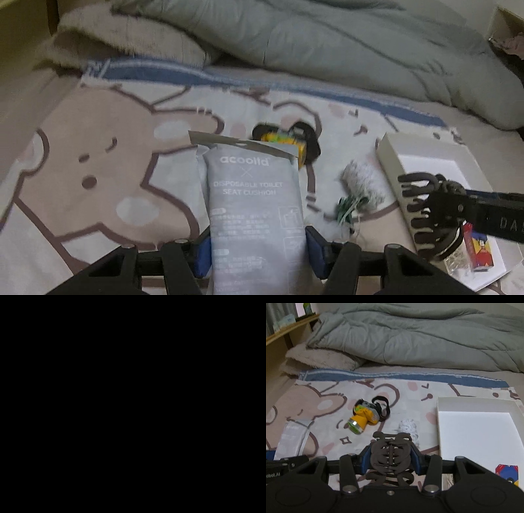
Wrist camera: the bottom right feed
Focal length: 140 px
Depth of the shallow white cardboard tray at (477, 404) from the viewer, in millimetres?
364 millimetres
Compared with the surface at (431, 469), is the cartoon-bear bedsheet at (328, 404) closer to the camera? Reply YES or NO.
NO
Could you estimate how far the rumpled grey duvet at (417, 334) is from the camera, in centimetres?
61.2 centimetres
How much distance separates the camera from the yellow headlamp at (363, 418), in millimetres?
378 millimetres
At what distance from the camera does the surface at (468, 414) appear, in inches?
14.8 inches
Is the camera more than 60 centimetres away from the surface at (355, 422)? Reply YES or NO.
NO
